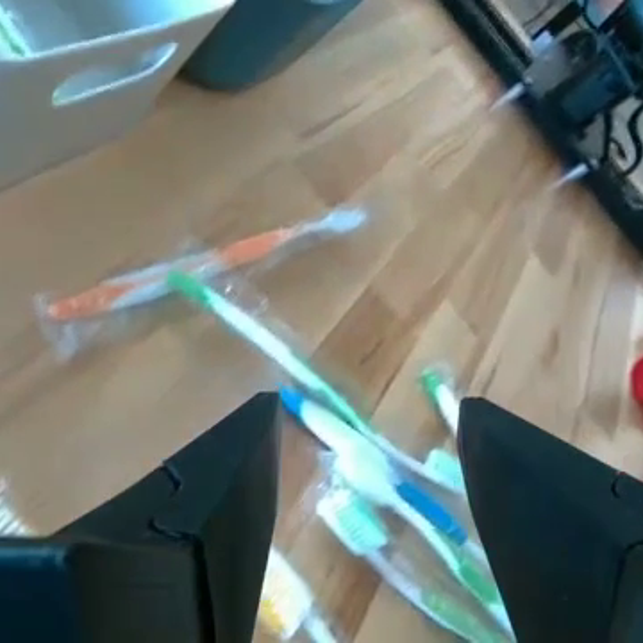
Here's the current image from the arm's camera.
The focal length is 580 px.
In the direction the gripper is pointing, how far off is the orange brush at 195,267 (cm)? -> 15.3 centimetres
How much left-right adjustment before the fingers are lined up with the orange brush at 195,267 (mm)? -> 63 millimetres to the left
